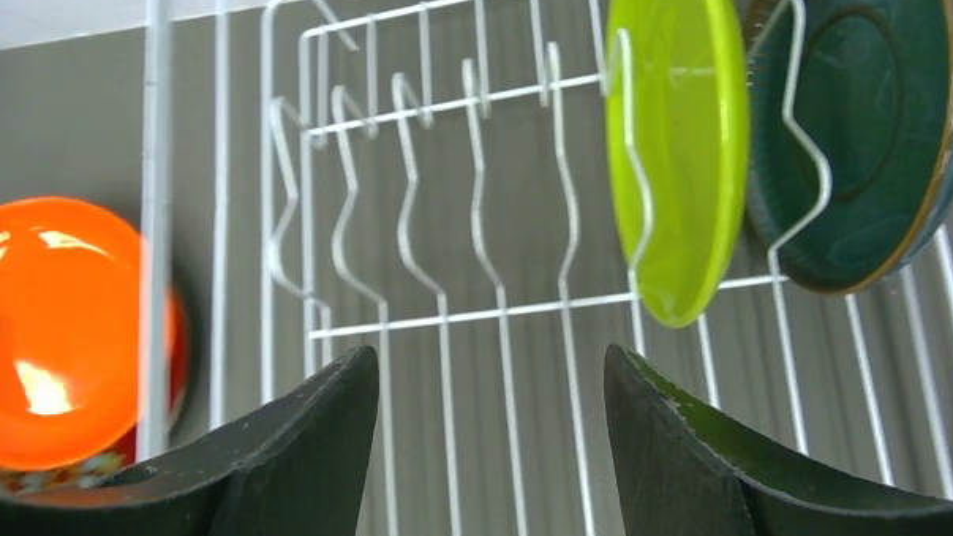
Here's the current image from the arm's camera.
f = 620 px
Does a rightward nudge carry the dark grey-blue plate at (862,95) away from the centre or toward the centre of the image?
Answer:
away from the centre
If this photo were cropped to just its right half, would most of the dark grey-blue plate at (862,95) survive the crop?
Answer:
yes
